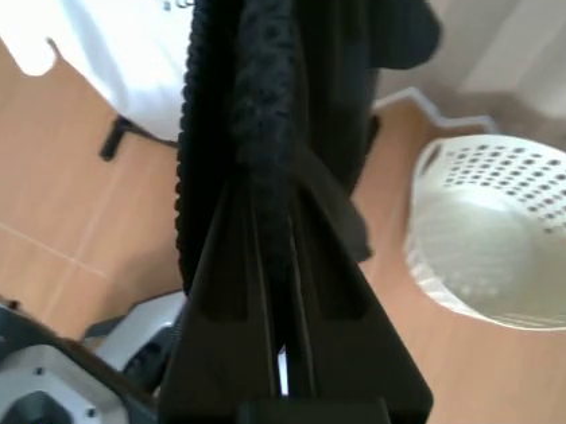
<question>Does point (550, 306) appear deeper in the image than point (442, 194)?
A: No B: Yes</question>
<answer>A</answer>
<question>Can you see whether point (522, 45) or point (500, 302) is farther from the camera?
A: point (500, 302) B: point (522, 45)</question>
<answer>A</answer>
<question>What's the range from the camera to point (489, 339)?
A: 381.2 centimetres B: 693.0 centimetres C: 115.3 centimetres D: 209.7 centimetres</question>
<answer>C</answer>
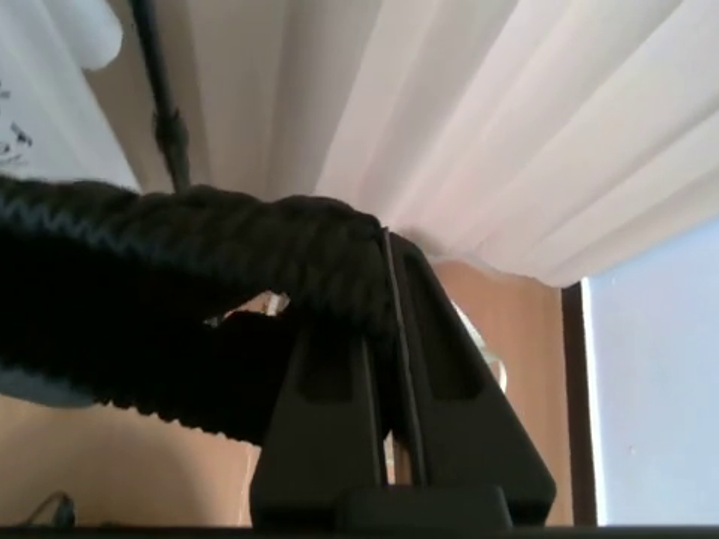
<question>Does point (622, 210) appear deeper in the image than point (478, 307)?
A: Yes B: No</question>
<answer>B</answer>
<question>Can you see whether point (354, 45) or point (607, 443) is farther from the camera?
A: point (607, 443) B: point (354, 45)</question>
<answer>A</answer>
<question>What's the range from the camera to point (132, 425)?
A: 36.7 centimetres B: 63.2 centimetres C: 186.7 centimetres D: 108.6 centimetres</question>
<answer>D</answer>
